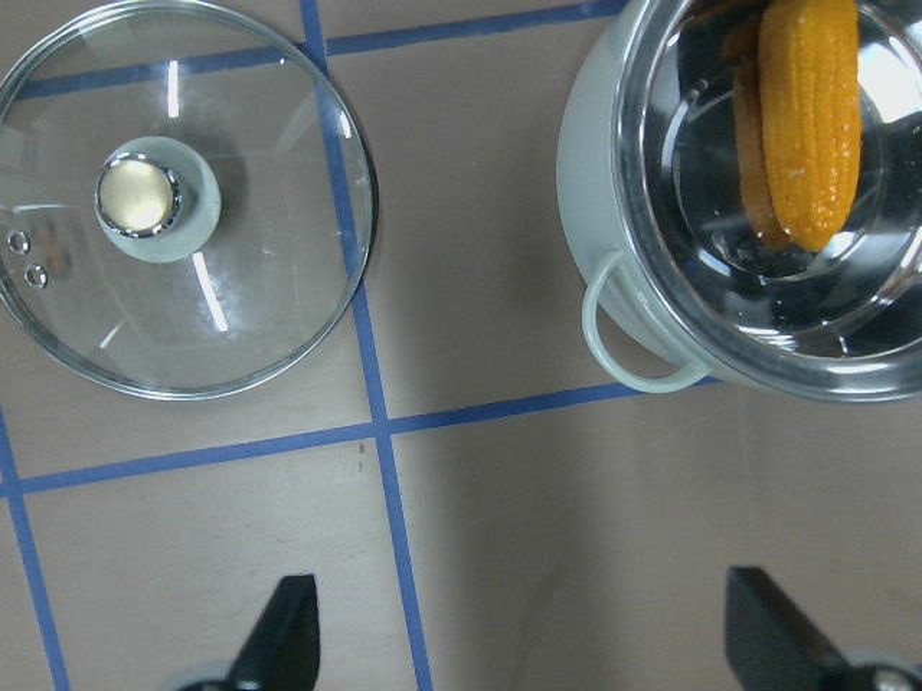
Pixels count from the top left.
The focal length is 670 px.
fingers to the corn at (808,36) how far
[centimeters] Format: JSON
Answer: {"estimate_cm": 32}
